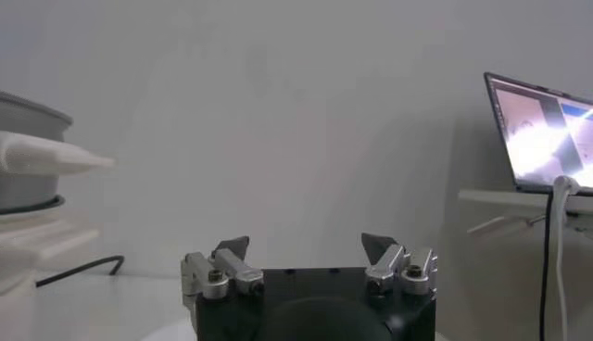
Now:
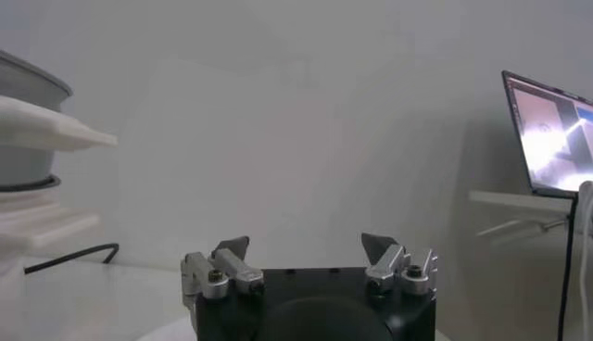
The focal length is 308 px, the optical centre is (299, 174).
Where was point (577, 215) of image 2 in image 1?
[553, 210]
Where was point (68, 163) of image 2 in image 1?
[70, 182]
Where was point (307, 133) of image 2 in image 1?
[298, 142]
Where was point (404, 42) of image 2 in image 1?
[388, 49]
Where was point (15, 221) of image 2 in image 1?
[25, 238]
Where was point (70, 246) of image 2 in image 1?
[77, 260]
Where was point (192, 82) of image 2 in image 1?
[186, 100]
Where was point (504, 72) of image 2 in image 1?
[487, 74]
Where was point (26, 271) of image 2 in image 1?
[38, 285]
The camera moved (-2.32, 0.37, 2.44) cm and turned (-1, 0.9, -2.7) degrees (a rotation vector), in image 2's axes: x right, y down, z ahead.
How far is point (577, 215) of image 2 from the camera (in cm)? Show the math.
Same point in image 1: (553, 210)
Lens distortion: small
Corrected for the turn = (553, 210) rotated by (1, -0.9, 2.7) degrees = (543, 216)
Shift in x = 543 − 577 = -34 px
Pixels from centre = 543 − 299 = 244 px
Depth = (focal length × move right − pixels from centre × move ahead) ÷ shift = (308 × (-2.32) − 244 × 2.44) ÷ (-34) = (-714.56 − 595.36) ÷ (-34) = -1309.92 ÷ (-34) = 38.5 cm
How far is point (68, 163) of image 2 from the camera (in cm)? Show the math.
Same point in image 1: (70, 182)
Lens distortion: small
Corrected for the turn = (70, 182) rotated by (1, -0.9, 2.7) degrees = (62, 166)
Shift in x = 62 − 68 = -6 px, too small to triangulate
Depth by eye ≈ 47.4 cm
